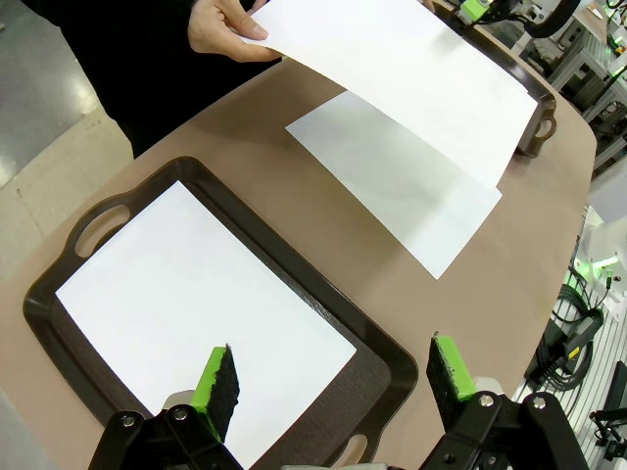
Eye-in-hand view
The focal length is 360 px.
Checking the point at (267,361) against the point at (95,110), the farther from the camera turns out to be the point at (95,110).
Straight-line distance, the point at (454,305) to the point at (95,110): 1745 millimeters.
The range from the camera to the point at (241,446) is 323 millimeters.
